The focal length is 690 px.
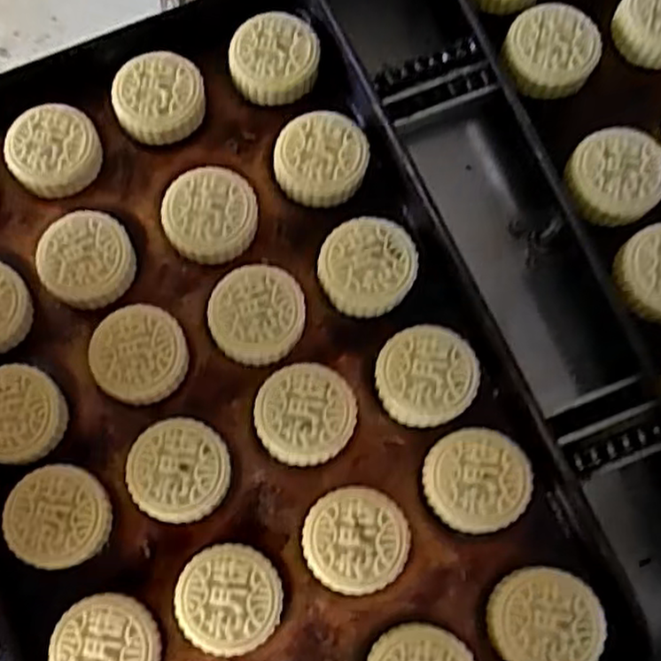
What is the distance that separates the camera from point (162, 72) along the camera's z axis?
56.7 centimetres

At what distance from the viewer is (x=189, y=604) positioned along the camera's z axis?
17.39 inches

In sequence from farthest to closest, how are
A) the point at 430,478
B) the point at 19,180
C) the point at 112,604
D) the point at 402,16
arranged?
the point at 402,16 > the point at 19,180 > the point at 430,478 > the point at 112,604

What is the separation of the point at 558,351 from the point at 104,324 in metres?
0.36

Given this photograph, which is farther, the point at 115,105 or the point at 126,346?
the point at 115,105

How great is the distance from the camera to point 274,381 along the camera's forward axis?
1.633 ft

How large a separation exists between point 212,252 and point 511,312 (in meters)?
0.27

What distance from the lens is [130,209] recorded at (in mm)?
556

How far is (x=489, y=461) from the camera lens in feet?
1.59

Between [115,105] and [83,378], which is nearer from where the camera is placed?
[83,378]

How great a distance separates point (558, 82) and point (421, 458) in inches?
12.47

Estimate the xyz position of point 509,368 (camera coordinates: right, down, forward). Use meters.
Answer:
(0.126, 0.028, 0.504)

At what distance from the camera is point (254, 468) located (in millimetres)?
498

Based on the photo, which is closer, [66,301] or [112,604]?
[112,604]

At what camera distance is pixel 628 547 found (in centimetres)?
52.4

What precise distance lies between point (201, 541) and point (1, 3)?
1371 mm

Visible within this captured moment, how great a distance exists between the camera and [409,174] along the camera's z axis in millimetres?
556

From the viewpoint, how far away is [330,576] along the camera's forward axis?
1.495 ft

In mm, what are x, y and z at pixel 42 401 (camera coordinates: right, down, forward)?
(-206, 51, 478)

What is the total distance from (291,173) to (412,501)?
26.4cm

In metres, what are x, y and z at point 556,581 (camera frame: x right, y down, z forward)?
(0.150, 0.168, 0.463)

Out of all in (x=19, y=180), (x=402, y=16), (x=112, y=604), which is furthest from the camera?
(x=402, y=16)

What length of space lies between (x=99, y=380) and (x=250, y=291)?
5.05 inches
